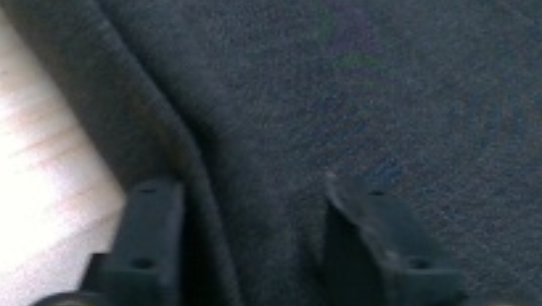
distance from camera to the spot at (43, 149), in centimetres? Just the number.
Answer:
11.8
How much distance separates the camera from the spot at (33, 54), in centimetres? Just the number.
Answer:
12.4
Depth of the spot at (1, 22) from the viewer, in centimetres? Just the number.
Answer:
13.4
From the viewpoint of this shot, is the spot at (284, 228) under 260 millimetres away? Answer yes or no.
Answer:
Yes
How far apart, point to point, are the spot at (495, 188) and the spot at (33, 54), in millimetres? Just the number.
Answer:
107
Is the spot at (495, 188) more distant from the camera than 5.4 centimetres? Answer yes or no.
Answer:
Yes
